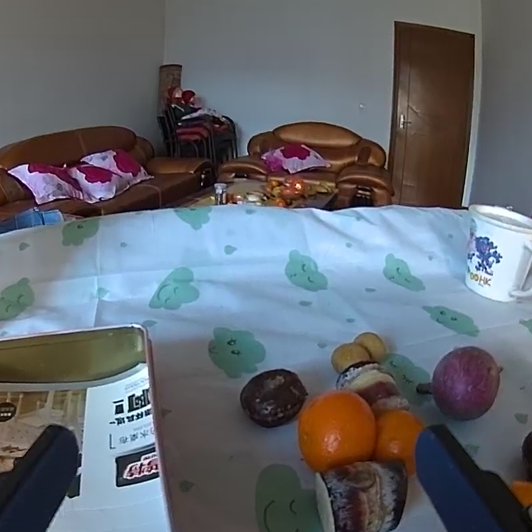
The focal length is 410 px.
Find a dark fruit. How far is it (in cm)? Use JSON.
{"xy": [276, 393], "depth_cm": 24.3}
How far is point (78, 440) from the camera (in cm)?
22.7
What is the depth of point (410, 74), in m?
3.471
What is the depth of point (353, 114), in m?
3.821
